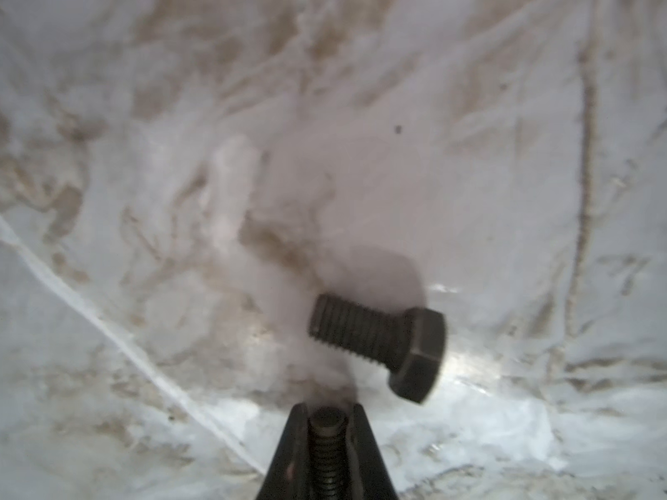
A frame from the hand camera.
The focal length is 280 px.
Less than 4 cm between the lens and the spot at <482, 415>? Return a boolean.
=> false
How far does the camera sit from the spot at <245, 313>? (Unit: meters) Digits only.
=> 0.086
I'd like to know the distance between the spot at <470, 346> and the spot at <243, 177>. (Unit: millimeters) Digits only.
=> 82
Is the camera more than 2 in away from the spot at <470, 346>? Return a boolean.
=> true
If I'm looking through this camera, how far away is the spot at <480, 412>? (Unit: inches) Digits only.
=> 3.7
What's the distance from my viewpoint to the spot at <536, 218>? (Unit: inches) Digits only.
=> 3.0
